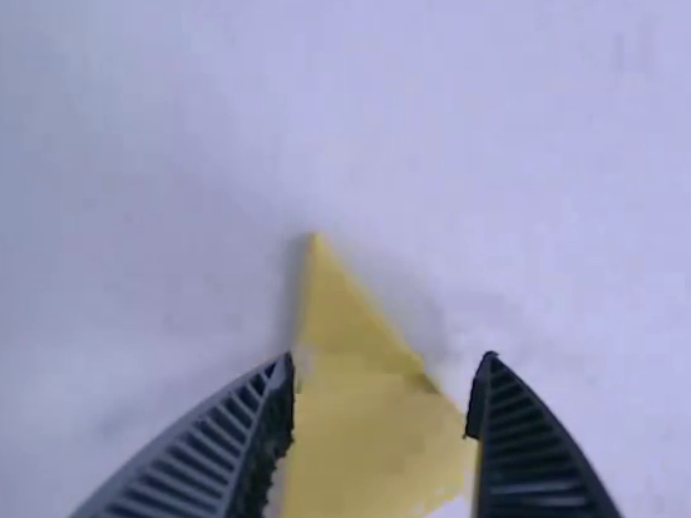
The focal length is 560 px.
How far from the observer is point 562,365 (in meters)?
0.155

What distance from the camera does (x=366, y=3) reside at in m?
0.133

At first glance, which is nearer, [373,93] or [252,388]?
[252,388]

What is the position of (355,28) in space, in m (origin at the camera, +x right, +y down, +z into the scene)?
(0.002, -0.054, 0.136)

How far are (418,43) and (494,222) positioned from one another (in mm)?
48

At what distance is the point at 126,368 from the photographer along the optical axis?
14.8 centimetres

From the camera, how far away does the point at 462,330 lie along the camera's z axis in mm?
152

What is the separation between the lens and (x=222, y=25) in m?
0.131

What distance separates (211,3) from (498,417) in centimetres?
11.0

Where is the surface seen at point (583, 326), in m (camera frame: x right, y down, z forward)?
(0.063, 0.018, 0.153)

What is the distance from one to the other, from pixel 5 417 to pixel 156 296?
0.053 metres

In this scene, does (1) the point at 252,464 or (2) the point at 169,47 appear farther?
(2) the point at 169,47

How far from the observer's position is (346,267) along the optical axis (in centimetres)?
14.6

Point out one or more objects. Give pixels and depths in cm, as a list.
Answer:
- flat yellow triangle (355,430): 14.6 cm

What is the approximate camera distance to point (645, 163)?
0.476 feet

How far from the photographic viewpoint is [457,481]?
0.150m
